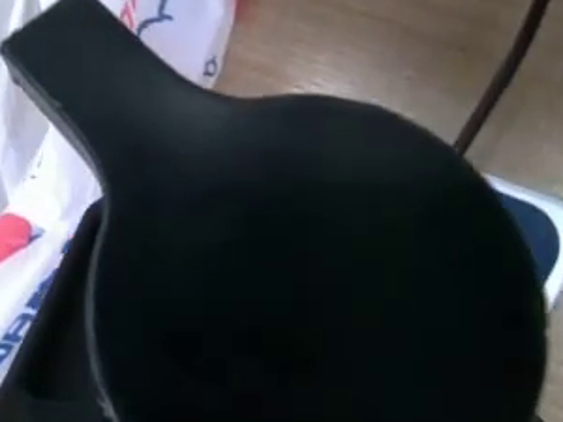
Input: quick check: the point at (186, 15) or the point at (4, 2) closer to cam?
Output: point at (186, 15)
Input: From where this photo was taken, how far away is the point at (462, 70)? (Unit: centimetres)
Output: 24.3
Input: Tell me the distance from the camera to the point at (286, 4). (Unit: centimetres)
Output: 27.7
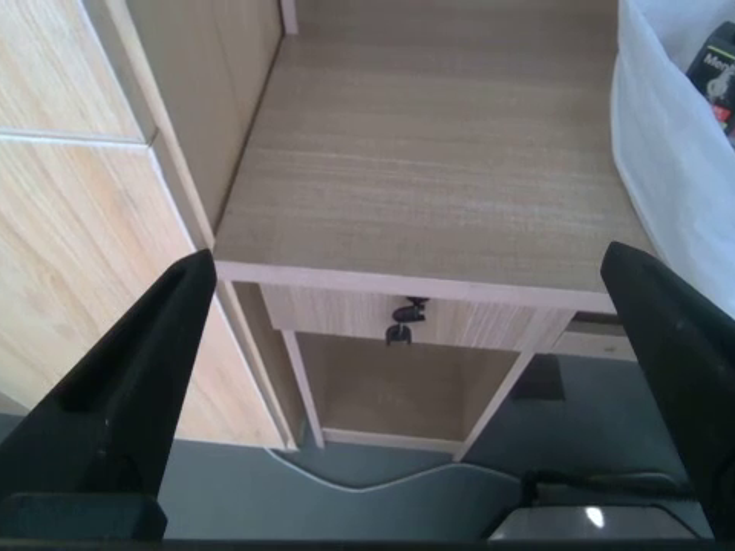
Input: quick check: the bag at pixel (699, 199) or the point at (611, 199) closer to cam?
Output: bag at pixel (699, 199)
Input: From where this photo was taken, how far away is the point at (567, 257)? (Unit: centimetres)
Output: 42.1
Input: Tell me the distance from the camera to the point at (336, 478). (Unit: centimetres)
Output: 98.3
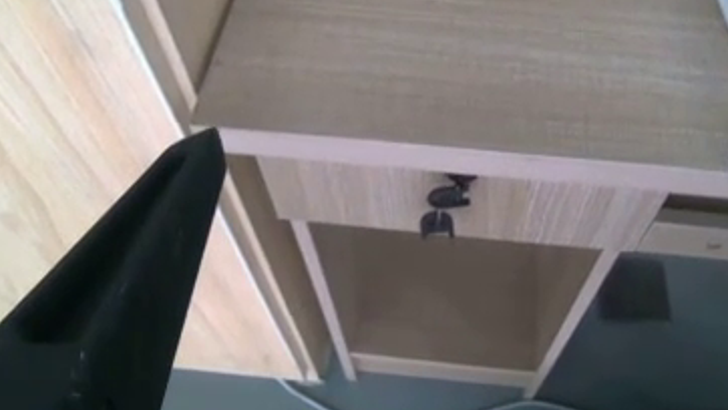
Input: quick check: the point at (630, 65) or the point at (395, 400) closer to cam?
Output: point at (630, 65)
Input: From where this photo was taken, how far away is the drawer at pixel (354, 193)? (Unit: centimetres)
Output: 49.3
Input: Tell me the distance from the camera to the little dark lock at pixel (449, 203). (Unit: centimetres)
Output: 45.0
